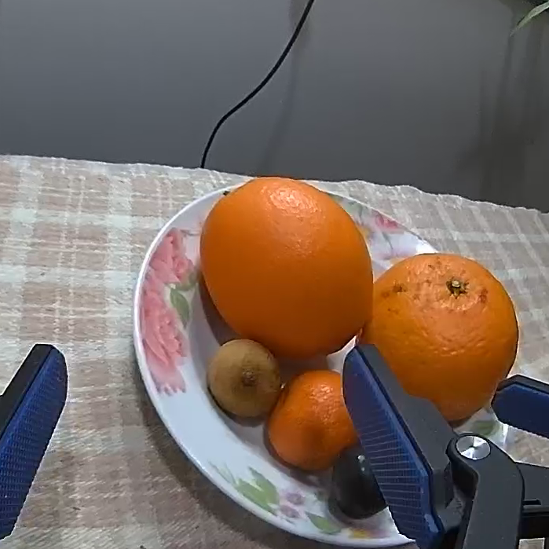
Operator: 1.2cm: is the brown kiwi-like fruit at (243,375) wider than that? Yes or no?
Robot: yes
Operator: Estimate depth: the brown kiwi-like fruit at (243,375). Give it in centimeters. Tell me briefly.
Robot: Depth: 16.4cm.
